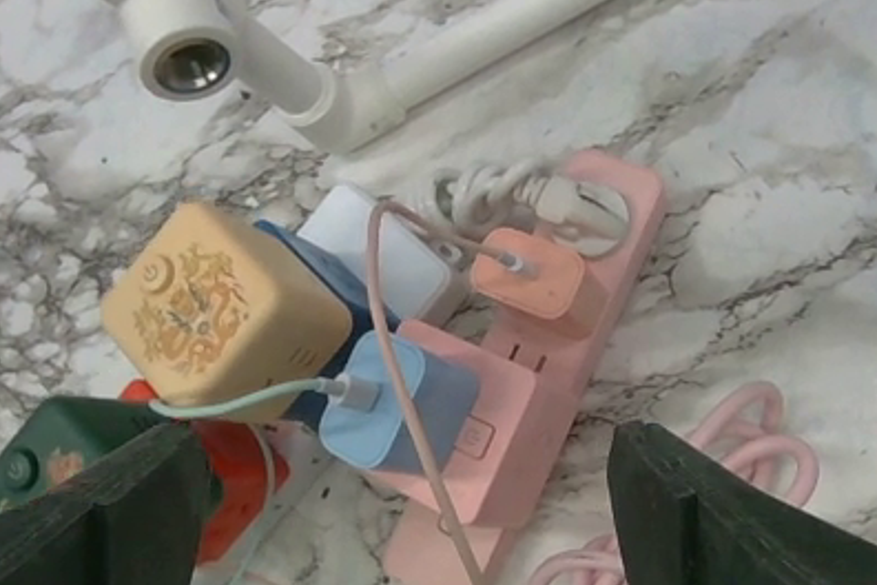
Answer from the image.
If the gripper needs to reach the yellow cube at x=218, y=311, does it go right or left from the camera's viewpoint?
left
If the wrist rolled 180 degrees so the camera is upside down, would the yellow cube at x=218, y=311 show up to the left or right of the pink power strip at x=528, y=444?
right
